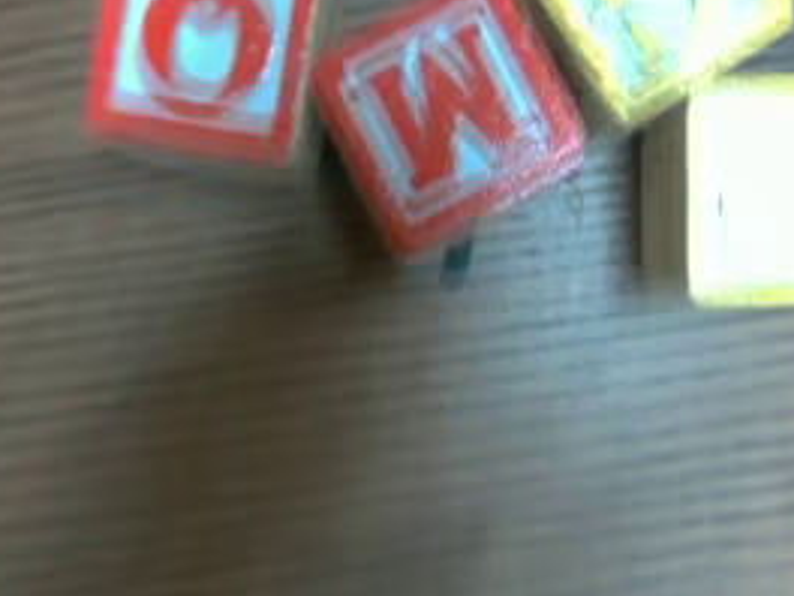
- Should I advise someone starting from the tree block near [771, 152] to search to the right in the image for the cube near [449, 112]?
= no
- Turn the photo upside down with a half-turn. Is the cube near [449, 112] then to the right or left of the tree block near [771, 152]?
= right
